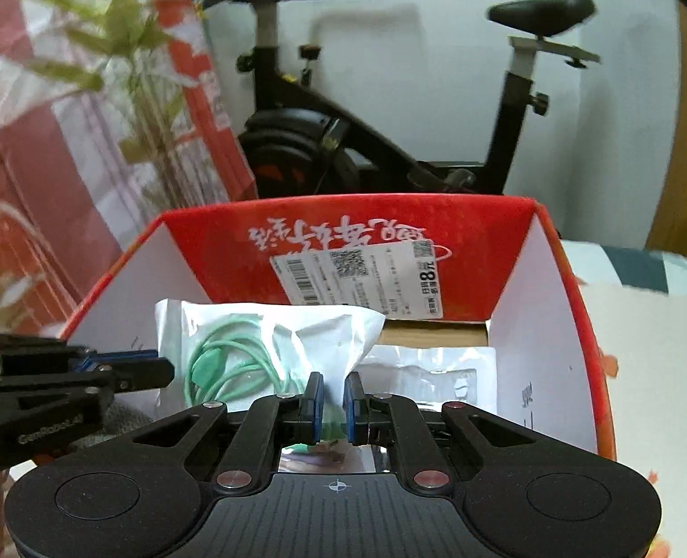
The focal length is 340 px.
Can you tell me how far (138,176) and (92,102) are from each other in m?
0.17

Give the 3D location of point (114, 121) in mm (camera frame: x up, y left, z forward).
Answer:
(278, 386, 429)

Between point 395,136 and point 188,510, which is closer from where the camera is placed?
point 188,510

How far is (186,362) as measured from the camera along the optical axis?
189 mm

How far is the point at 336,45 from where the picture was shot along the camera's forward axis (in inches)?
33.19

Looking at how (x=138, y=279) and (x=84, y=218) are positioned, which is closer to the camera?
(x=138, y=279)

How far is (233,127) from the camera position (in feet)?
2.73

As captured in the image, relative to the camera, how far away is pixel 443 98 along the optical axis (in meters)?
0.86

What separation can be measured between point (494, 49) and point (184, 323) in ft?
3.28

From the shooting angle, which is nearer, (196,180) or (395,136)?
(196,180)

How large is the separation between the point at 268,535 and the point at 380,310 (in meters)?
0.24

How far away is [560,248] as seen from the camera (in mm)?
154

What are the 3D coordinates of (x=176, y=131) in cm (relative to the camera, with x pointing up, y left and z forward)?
(30.0, 32.9, 56.4)

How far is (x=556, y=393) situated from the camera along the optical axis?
12.5 centimetres

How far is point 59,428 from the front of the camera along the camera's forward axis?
0.08m

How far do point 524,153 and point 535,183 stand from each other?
0.370 feet

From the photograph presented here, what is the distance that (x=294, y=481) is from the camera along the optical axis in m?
0.06
